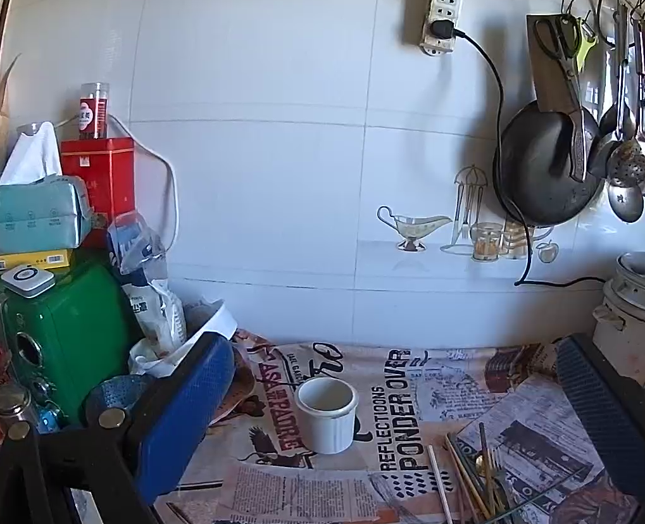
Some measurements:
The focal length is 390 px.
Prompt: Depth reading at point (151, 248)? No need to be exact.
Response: 59 cm

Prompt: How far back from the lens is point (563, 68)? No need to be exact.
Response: 49 cm

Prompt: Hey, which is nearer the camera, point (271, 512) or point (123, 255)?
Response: point (271, 512)

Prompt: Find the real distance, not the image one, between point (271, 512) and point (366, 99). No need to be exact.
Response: 64 cm

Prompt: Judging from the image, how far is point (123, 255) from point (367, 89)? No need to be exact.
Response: 47 cm

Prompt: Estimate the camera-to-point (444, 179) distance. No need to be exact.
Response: 64 cm

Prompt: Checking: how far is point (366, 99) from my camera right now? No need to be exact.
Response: 61 cm

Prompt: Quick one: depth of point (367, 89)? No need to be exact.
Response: 60 cm

